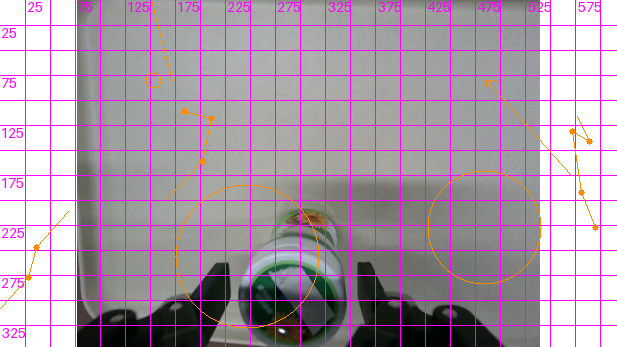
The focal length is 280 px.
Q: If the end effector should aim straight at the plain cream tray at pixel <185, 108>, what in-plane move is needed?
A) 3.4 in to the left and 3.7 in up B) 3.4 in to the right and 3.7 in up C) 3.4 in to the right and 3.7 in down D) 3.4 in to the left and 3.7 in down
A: A) 3.4 in to the left and 3.7 in up
